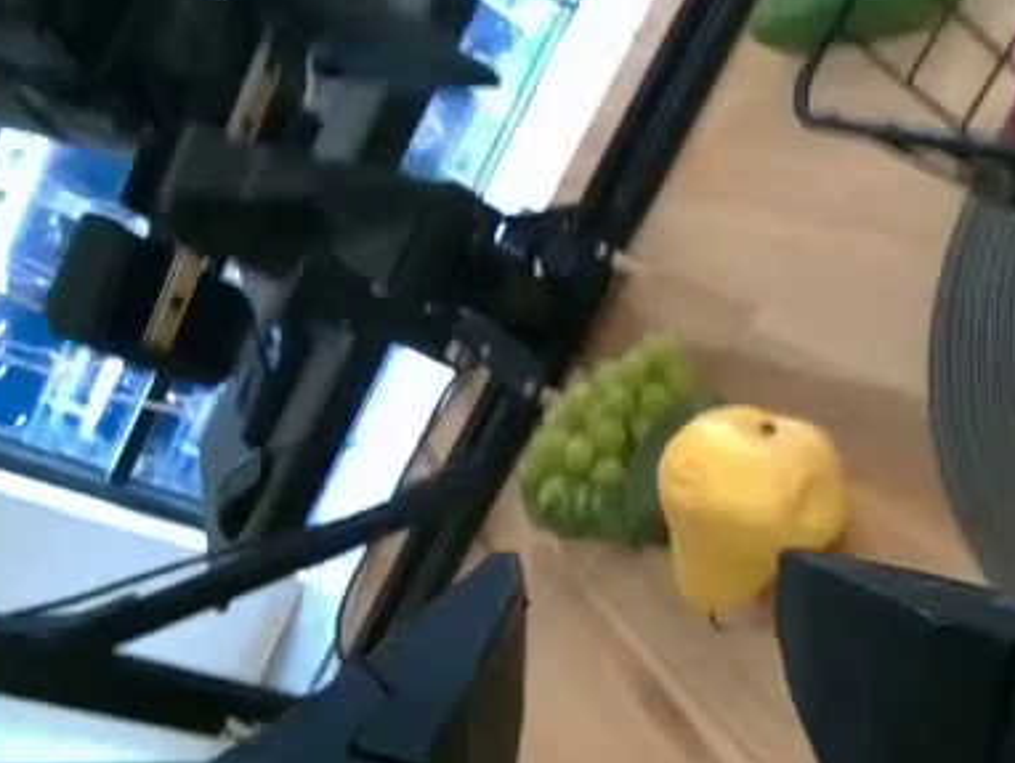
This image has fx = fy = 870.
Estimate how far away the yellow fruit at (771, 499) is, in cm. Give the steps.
Physical span ≈ 7.6 cm
Opposite edges: (667, 522), (844, 484)
Span in the image = √((844 - 667)² + (522 - 484)²) = 181 px
Depth = focal length × physical span / span in the image = 870 × 7.6 / 181 = 36.5 cm
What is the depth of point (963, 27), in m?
0.417
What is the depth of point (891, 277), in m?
0.395
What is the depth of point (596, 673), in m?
0.465
